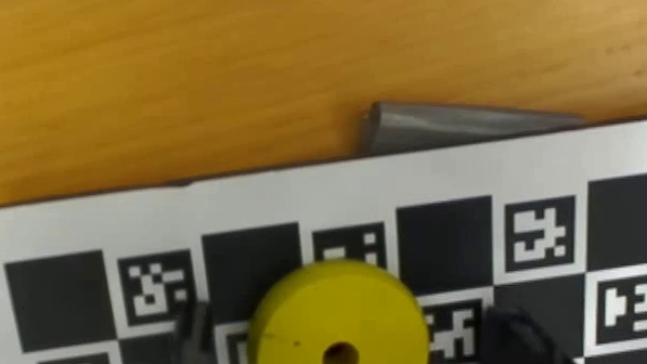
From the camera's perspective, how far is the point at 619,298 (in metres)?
0.18

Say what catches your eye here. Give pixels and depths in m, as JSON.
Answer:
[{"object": "yellow disc", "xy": [309, 308], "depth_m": 0.157}]

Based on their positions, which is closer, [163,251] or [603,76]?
[163,251]

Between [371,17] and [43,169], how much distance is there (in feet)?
0.26

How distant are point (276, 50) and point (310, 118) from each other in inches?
0.66

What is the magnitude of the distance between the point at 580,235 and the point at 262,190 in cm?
6.8

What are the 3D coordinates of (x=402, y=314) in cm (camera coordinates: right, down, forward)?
(1.6, 2.7, 16.2)

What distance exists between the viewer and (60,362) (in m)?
0.16

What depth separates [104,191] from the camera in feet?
0.51

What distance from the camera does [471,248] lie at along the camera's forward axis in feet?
0.56

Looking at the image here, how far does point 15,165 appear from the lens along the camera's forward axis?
0.17 metres

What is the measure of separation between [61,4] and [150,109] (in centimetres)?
2.9

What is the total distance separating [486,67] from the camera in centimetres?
18.6

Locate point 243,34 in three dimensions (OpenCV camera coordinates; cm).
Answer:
(-1.8, -3.2, 17.4)

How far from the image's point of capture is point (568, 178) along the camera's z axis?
0.564 feet

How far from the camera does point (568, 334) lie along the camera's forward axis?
0.18 m

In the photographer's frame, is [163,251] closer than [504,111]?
Yes
